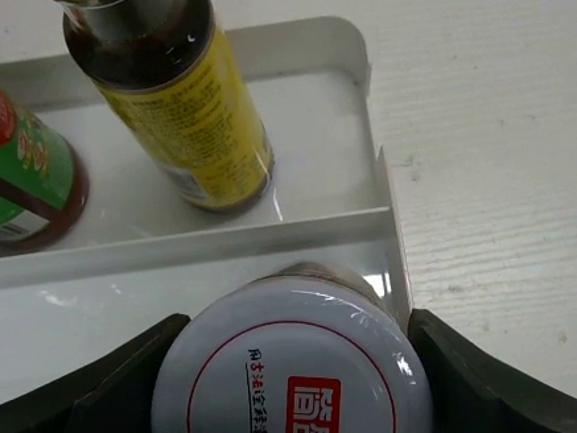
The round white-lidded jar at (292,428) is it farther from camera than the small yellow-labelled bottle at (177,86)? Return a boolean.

False

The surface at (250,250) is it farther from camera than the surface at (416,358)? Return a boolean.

True

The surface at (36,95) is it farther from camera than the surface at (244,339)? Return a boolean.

True

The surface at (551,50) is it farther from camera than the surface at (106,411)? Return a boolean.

True

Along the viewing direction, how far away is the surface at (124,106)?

13.9 cm.

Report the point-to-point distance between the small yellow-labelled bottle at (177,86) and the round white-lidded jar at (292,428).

8.6 cm.

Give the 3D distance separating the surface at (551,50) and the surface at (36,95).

23.3 cm.

